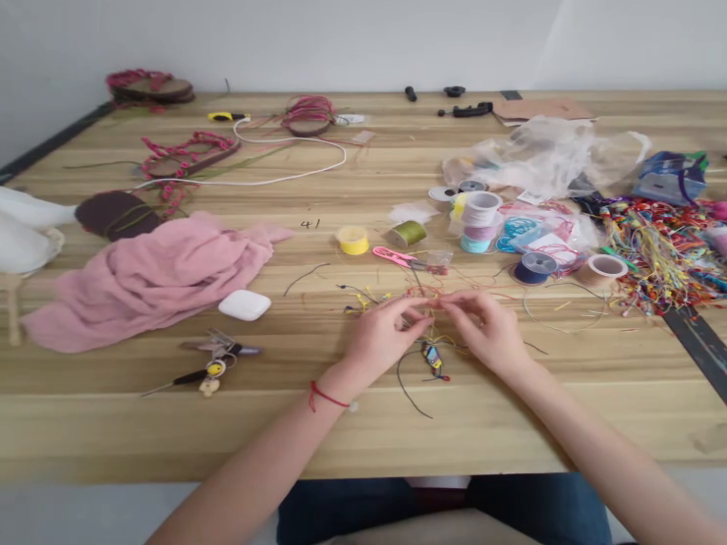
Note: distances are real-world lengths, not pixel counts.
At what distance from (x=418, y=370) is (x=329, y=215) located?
370mm

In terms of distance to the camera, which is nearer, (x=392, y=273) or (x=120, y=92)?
(x=392, y=273)

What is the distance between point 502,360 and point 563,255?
25.6cm

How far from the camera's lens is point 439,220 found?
1.695ft

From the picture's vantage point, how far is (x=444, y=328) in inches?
14.98

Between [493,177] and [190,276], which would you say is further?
[493,177]

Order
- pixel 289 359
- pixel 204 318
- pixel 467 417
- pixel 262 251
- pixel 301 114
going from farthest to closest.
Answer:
1. pixel 301 114
2. pixel 262 251
3. pixel 204 318
4. pixel 289 359
5. pixel 467 417

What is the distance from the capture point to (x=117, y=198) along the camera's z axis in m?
0.58

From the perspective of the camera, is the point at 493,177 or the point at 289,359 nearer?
the point at 289,359

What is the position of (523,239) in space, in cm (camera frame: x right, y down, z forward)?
(25.5, -6.9, 45.4)

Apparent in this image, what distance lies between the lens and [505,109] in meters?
0.78

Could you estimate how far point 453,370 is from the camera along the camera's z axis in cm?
35.1

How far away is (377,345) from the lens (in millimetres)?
325

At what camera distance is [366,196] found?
58.1 centimetres

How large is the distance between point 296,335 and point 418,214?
320 millimetres

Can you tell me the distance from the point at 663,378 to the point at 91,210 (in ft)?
2.82

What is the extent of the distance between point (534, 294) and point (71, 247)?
74.0 cm

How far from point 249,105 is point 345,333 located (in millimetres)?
907

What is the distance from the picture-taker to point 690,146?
0.60 meters

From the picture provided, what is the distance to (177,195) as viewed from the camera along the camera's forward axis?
2.039ft

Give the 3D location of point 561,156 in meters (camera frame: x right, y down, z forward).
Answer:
(0.345, -0.265, 0.481)

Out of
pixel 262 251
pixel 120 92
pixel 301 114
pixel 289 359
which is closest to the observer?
pixel 289 359

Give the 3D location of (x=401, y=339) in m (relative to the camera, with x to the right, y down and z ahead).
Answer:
(0.044, 0.096, 0.335)
